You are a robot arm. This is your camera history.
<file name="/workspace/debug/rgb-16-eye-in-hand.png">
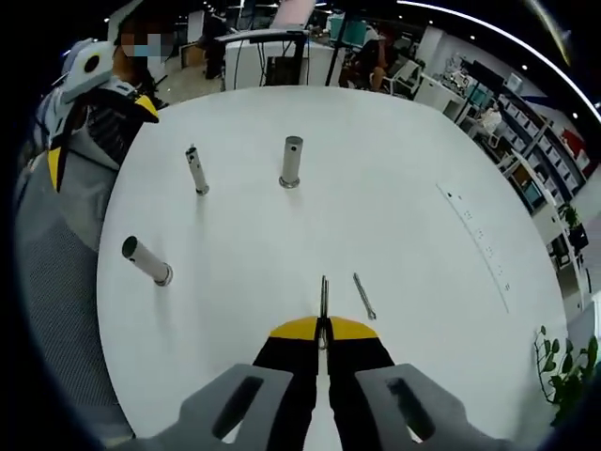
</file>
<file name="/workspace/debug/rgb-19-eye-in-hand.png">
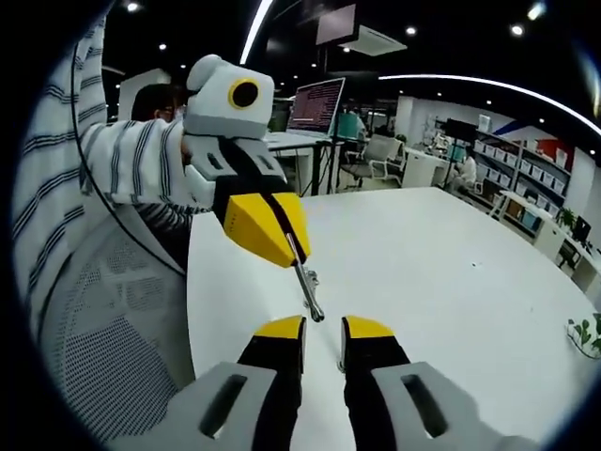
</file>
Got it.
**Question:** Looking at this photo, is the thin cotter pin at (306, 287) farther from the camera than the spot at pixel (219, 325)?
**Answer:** No.

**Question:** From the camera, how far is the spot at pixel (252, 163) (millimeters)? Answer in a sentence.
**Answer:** The spot at pixel (252, 163) sits 145 millimetres from the camera.

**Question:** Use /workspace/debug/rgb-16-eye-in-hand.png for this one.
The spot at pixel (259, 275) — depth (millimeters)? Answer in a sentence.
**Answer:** The camera sees the spot at pixel (259, 275) at a depth of 185 millimetres.

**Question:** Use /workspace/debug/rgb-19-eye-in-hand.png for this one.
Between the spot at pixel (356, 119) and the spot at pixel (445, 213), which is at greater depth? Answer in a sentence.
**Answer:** Seen from the camera, of the spot at pixel (356, 119) and the spot at pixel (445, 213) the further one is the spot at pixel (356, 119).

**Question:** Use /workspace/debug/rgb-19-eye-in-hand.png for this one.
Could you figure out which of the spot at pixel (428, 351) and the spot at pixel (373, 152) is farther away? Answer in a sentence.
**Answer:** As for the spot at pixel (428, 351) and the spot at pixel (373, 152), the farther away is the spot at pixel (373, 152).

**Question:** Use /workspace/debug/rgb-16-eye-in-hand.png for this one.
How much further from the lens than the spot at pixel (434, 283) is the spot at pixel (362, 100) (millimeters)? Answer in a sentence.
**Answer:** The depth of the spot at pixel (362, 100) exceeds that of the spot at pixel (434, 283) by 277 millimetres.

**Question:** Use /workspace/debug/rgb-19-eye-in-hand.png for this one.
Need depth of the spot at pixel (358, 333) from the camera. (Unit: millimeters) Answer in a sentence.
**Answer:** The spot at pixel (358, 333) has a depth from the camera of 89 millimetres.

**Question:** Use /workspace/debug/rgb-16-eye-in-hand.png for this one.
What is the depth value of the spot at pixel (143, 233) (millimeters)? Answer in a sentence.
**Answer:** The distance between the lens and the spot at pixel (143, 233) is 179 millimetres.

